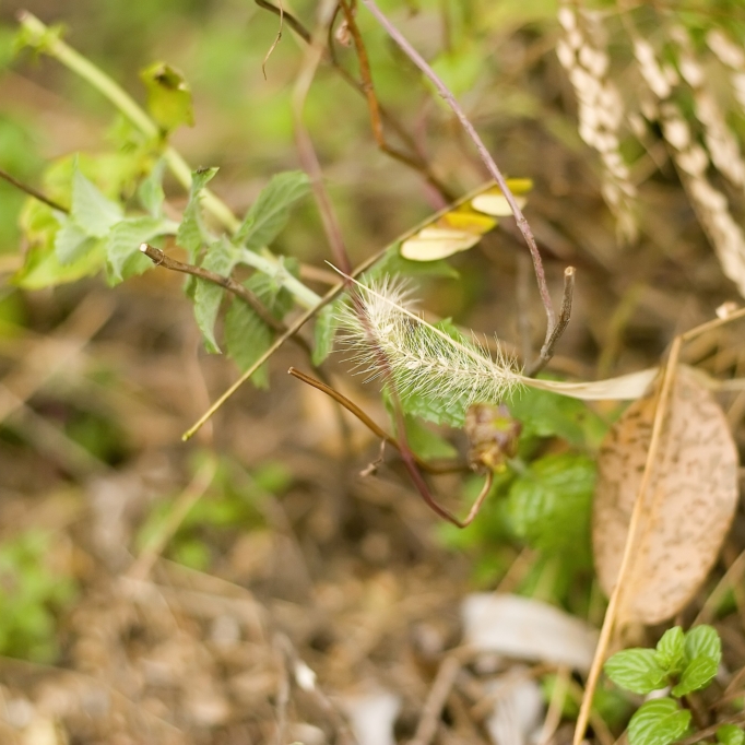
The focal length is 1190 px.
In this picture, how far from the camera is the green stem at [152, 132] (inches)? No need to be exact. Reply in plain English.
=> About 12 inches.
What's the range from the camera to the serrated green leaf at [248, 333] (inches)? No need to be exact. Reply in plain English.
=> Maybe 11 inches.
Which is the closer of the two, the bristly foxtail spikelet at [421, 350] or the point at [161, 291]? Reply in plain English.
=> The bristly foxtail spikelet at [421, 350] is nearer.
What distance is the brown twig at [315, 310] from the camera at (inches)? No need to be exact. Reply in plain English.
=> The camera is 11 inches from the brown twig at [315, 310].
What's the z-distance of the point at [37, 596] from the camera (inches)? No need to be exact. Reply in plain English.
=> 15 inches, roughly.
